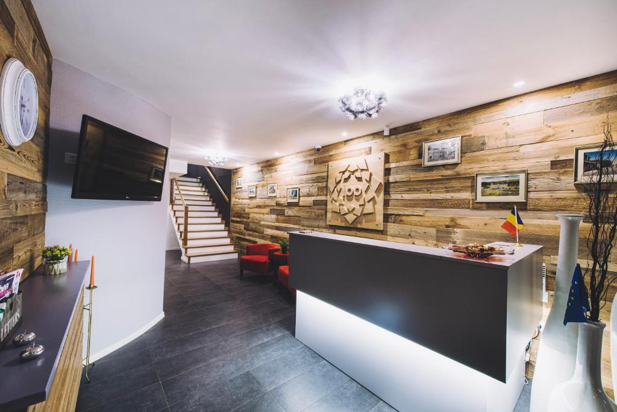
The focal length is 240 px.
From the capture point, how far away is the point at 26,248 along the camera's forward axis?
174cm

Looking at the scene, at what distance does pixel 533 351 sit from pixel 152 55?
4.64m

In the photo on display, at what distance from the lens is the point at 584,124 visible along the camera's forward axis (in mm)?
2289

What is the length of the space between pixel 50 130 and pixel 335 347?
11.1 ft

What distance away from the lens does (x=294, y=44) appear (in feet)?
6.47

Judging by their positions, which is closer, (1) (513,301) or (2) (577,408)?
(2) (577,408)

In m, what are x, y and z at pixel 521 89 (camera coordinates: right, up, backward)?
(2.25, 1.23, -2.56)

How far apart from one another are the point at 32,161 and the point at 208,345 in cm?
236

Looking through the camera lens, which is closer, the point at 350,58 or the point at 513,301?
the point at 513,301

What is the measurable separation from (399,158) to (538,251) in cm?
205

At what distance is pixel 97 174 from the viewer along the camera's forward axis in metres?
2.29

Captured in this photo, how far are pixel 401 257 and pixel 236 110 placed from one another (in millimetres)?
2880

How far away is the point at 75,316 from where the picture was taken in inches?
61.0

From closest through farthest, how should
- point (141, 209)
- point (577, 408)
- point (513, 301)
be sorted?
point (577, 408)
point (513, 301)
point (141, 209)

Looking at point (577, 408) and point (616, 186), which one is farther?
point (616, 186)

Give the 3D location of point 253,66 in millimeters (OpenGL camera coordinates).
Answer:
(-518, 1321, -2301)

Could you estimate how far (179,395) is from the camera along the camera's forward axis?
80.9 inches

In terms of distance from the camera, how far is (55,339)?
3.36 feet

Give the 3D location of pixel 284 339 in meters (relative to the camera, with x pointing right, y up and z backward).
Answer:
(-0.30, -1.62, -2.94)

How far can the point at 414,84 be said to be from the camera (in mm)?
2533

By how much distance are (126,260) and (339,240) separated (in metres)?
2.53

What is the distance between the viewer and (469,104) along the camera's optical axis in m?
2.93

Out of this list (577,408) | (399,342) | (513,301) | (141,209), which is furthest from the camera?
(141,209)
